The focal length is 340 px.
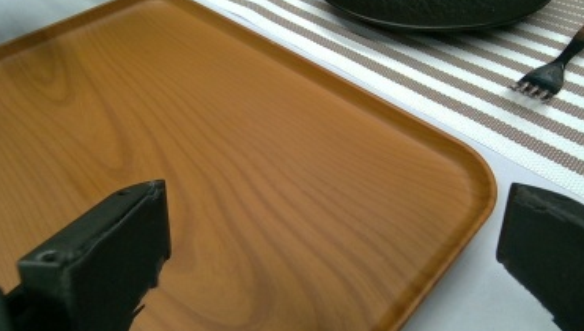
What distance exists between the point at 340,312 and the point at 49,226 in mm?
163

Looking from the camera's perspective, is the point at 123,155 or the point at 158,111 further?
the point at 158,111

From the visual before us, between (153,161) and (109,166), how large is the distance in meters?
0.028

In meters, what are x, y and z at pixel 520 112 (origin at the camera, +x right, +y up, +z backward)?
(0.149, 0.034, -0.219)

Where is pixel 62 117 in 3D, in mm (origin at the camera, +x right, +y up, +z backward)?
(-166, 35, -249)

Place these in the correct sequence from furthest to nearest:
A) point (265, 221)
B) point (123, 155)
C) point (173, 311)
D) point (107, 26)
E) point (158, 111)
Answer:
point (107, 26) → point (158, 111) → point (123, 155) → point (265, 221) → point (173, 311)

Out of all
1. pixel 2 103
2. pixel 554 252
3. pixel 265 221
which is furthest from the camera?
pixel 2 103

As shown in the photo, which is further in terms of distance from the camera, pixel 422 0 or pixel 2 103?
pixel 422 0

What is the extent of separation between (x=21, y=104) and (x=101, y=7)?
0.135 m

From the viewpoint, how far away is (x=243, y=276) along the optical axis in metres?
0.161

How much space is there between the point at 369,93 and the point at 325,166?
0.059 meters

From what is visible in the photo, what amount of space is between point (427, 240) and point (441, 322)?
0.120 ft

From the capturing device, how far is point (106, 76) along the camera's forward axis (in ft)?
0.910

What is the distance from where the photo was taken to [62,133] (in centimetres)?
23.8

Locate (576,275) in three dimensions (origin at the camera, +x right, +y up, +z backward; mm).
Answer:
(58, -22, -67)

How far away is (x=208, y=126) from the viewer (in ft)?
0.748

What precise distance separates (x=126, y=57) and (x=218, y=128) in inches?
5.20

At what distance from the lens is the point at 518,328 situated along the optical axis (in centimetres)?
13.9

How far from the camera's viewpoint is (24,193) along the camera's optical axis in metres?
0.206

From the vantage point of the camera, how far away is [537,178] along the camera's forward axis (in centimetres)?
18.6

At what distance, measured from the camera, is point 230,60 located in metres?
0.275

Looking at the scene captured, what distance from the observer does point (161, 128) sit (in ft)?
0.759

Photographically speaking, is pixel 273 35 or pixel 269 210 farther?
pixel 273 35
